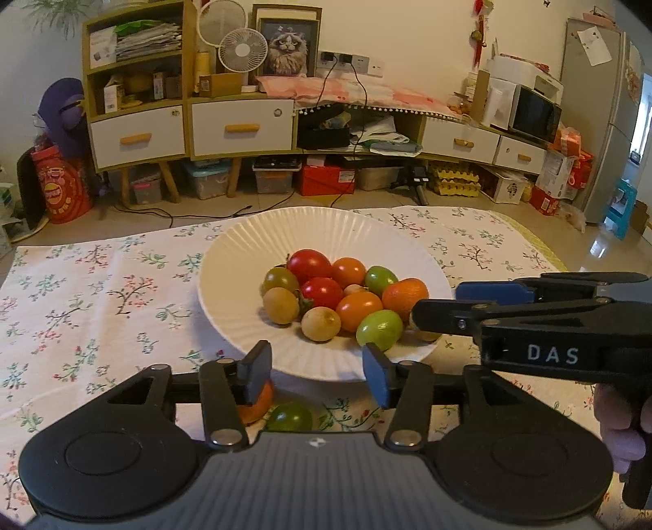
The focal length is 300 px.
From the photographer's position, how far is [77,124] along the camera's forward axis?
77.2 cm

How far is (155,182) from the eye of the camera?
102.7 centimetres

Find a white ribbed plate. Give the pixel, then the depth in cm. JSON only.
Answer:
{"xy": [285, 232], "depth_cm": 30.6}

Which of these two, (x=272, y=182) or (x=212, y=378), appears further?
(x=272, y=182)

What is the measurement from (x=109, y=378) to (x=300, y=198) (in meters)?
1.085

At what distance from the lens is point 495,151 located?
1.241m

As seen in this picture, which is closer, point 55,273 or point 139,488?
point 139,488

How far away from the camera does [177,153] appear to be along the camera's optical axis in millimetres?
950

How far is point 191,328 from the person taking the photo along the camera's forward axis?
23.7cm

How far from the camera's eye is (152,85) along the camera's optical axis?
2.835 feet

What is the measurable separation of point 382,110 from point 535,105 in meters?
0.893

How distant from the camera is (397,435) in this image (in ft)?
0.202

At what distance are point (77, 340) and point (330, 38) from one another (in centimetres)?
138.5

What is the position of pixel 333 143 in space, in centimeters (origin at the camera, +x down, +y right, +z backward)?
(-51.5, 6.3, -107.5)

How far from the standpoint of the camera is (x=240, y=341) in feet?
0.607

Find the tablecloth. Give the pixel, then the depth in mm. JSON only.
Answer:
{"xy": [102, 294], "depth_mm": 253}

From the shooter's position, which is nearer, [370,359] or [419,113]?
[370,359]

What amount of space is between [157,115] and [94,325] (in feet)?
3.051

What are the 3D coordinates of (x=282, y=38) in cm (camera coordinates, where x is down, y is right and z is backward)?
(-99.4, -14.3, -95.8)

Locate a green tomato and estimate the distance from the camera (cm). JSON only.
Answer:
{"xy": [290, 416], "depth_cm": 17.2}

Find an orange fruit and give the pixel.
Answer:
[259,408]
